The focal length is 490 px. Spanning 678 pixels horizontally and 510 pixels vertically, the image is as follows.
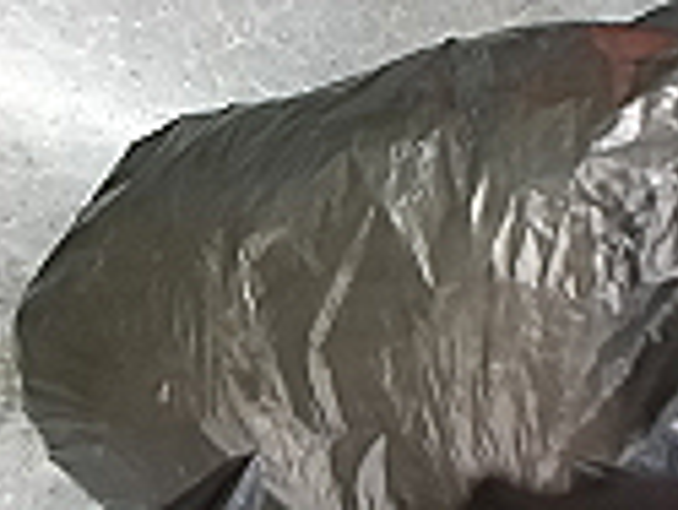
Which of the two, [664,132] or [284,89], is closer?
[664,132]

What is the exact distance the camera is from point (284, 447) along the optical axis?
15.7 cm

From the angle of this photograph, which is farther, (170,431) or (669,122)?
(170,431)

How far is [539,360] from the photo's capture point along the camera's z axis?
0.138 metres

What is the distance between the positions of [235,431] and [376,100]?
11.9 centimetres

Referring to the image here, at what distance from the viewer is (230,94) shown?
0.376m

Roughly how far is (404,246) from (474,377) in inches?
1.64

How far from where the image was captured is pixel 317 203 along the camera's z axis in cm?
15.1

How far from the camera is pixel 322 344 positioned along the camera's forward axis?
0.149 m

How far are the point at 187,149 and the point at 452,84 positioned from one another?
0.341 ft

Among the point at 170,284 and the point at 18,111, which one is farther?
the point at 18,111

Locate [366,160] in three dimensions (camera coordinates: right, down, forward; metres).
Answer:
(0.008, -0.028, 0.148)

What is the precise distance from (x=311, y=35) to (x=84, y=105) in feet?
0.643

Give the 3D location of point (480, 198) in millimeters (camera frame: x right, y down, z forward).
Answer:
(39, -16, 138)

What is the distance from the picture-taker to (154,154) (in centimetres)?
20.5

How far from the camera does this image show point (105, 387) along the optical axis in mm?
177

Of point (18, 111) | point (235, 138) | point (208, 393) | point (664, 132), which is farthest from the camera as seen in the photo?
point (18, 111)

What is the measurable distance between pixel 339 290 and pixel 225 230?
0.143 ft

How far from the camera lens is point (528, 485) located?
136mm

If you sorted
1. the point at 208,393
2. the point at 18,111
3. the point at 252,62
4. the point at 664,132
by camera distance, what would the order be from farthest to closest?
the point at 252,62, the point at 18,111, the point at 208,393, the point at 664,132

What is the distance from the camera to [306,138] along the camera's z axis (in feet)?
0.538

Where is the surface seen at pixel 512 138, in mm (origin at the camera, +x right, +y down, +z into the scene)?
(49, -33, 139)

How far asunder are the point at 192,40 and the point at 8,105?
0.132 metres
